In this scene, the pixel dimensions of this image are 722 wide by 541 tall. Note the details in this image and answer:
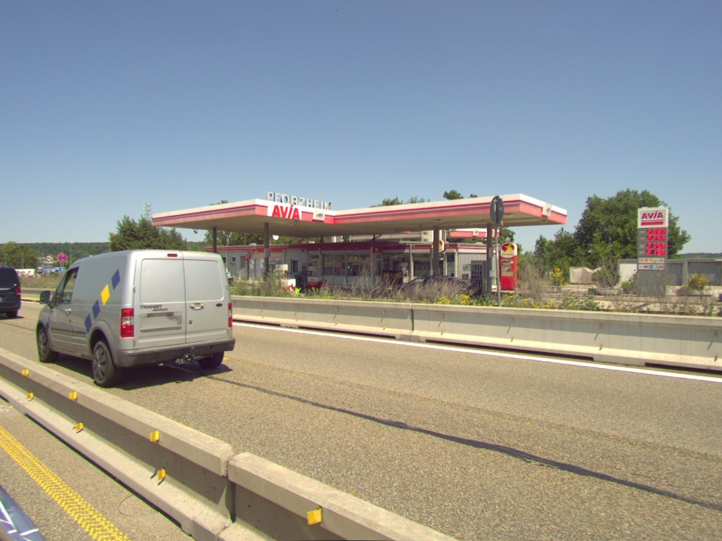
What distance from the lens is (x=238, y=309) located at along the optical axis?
5.80 meters

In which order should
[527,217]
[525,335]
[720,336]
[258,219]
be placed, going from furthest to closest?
[258,219] > [527,217] > [525,335] > [720,336]

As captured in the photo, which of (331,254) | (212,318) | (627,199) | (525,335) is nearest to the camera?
(212,318)

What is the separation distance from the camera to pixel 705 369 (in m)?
6.88

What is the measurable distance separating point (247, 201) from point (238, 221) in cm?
363

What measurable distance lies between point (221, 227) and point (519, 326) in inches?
1057

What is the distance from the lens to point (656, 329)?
23.4 ft

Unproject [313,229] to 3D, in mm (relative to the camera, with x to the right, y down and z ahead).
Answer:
(-3421, -2875, 32406)

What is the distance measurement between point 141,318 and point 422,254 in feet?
103

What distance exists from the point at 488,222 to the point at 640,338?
19.0 metres

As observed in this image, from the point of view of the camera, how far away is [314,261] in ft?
136

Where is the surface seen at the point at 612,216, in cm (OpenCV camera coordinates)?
(2931, -616, 5338)

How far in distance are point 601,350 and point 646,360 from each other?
0.66m

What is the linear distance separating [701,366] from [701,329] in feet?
1.71

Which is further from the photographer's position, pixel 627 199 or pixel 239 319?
pixel 627 199

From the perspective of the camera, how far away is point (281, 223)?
93.9 ft

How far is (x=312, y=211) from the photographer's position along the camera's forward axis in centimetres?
2741

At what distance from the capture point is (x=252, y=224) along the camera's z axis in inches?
1170

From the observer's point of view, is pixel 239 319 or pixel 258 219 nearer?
pixel 239 319

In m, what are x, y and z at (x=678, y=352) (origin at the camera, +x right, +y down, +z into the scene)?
(4.82, 1.22, 6.97)

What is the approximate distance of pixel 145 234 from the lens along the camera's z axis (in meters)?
59.6

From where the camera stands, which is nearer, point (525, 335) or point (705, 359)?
point (705, 359)

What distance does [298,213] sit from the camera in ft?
86.5
